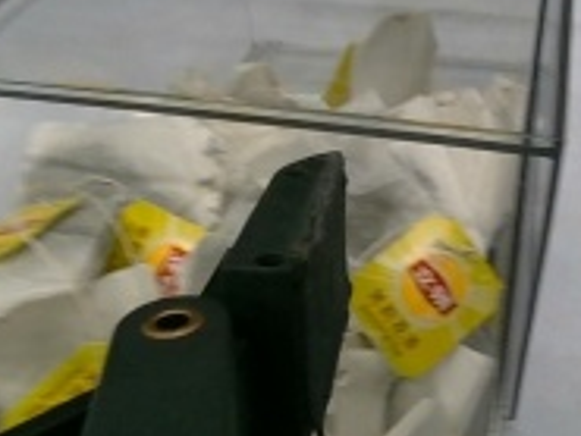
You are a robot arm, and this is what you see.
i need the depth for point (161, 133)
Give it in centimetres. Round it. 18 centimetres
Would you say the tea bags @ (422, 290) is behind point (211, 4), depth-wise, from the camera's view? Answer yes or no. no
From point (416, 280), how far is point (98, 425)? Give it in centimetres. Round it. 11 centimetres
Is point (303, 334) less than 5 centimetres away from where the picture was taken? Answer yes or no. no
